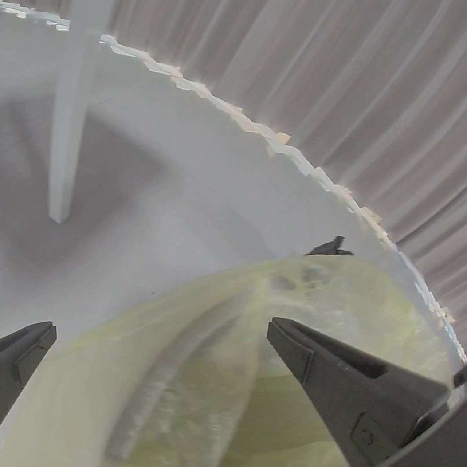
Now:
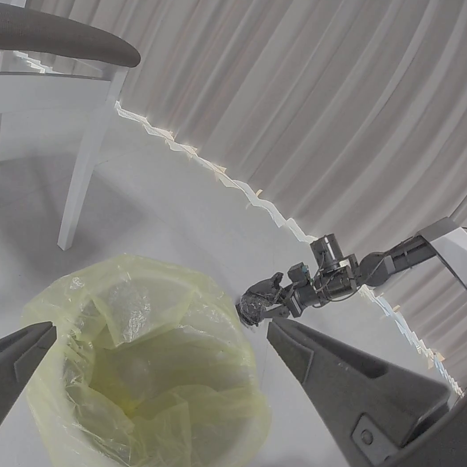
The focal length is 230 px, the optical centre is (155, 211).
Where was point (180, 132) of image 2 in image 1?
[189, 68]
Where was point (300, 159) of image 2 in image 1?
[330, 99]
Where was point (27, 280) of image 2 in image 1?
[11, 275]
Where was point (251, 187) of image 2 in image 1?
[275, 131]
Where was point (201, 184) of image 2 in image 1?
[219, 126]
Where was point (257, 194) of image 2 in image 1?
[283, 139]
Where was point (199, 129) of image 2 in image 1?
[211, 64]
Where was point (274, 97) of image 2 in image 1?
[302, 26]
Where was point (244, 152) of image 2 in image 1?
[266, 89]
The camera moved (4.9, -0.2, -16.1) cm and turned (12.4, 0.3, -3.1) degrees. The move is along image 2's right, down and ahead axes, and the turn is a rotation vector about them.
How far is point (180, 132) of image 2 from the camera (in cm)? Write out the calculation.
In image 1: (189, 68)
Lens distortion: too large to triangulate
Estimated depth ≈ 130.4 cm
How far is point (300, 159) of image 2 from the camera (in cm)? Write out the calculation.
In image 1: (330, 99)
Lens distortion: too large to triangulate
Estimated depth ≈ 107.5 cm
